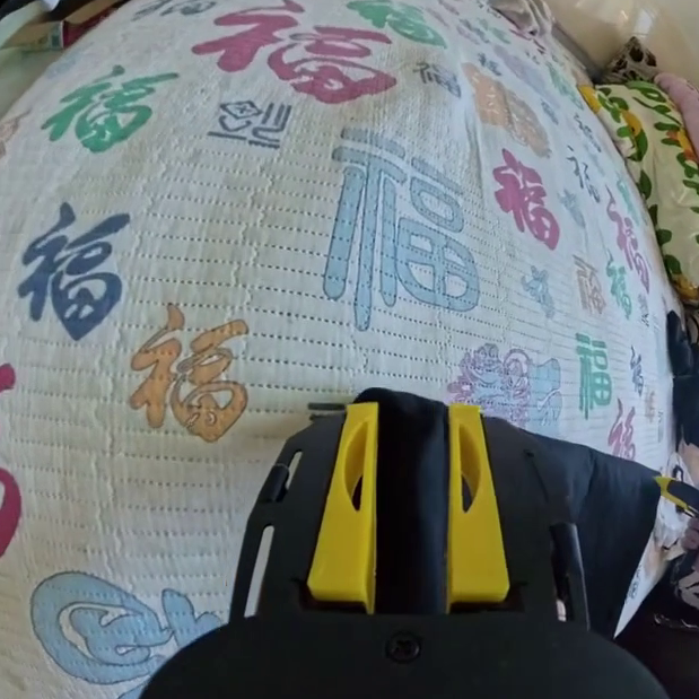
Along the camera's viewing axis, the point at (x=171, y=446) is 6.5 inches out.
Seen from the camera, of the point at (x=523, y=234) and the point at (x=256, y=151) the further one is the point at (x=523, y=234).
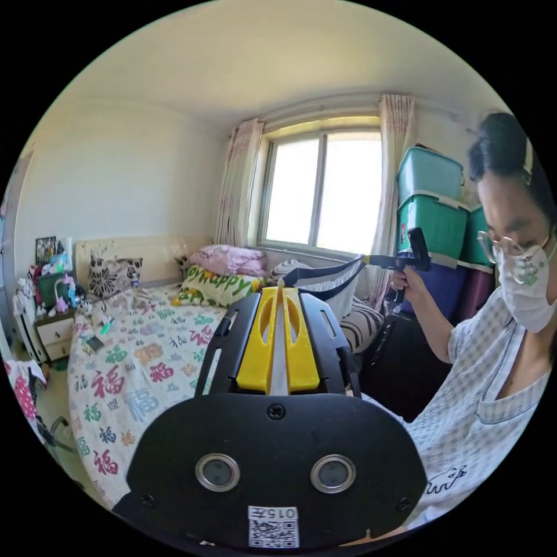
Along the camera's viewing axis, the point at (x=371, y=387) is 35.0 inches out.
Seen from the camera, of the point at (x=259, y=223) and the point at (x=228, y=283) the further one is the point at (x=259, y=223).
